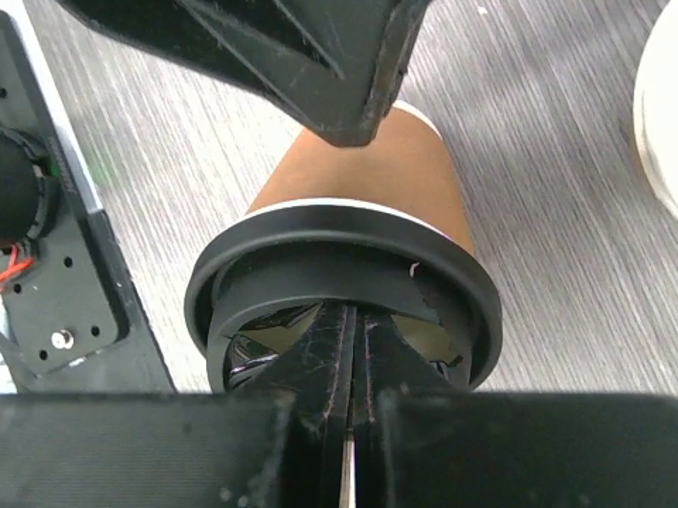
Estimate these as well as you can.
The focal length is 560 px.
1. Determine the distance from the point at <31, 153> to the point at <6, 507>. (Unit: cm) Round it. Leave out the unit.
31
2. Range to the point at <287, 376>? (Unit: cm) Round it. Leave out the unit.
9
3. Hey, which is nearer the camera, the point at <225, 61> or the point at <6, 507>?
point at <6, 507>
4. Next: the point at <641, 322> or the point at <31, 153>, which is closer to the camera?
point at <641, 322>
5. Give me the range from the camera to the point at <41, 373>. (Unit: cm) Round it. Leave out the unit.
32
